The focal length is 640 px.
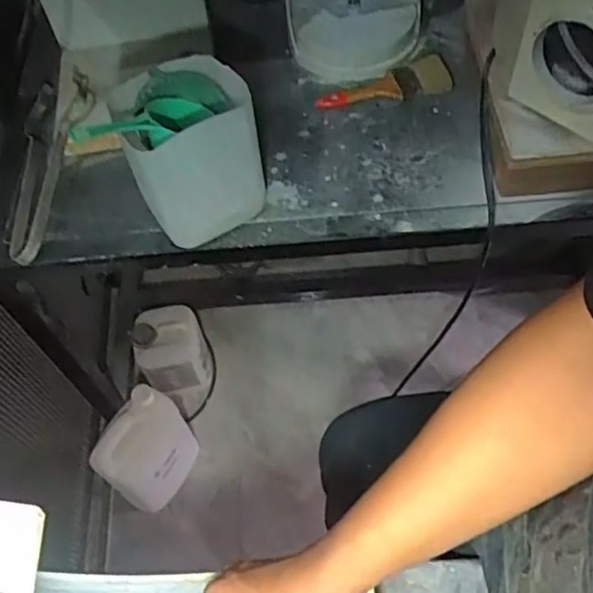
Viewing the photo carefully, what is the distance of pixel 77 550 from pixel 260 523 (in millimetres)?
378

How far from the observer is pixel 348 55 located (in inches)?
37.50

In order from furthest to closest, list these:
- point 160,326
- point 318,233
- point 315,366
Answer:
point 315,366 → point 160,326 → point 318,233

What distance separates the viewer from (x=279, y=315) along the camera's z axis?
1518 mm

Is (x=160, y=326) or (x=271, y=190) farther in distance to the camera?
(x=160, y=326)

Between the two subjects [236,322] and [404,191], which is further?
[236,322]

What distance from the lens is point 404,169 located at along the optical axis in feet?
2.862

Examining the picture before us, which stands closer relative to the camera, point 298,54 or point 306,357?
point 298,54

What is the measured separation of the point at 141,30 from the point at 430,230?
0.517 m

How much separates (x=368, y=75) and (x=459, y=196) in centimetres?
26.0

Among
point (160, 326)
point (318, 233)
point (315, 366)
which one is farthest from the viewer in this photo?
point (315, 366)

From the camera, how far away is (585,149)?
2.552ft

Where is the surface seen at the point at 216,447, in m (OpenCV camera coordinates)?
(-0.179, 0.335, 1.426)

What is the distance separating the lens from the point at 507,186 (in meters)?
0.816

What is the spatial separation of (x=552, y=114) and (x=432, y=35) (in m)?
0.306

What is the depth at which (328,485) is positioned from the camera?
2.700 ft

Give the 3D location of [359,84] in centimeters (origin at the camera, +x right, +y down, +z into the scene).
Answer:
(9.4, -31.6, 95.4)

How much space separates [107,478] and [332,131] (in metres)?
0.734

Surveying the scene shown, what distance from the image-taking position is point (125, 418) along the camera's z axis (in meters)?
1.117

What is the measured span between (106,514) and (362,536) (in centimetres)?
94.1

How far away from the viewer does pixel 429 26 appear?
1011 mm

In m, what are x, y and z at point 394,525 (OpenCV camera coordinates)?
(0.062, 0.147, 0.410)

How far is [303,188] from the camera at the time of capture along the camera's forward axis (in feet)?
2.808
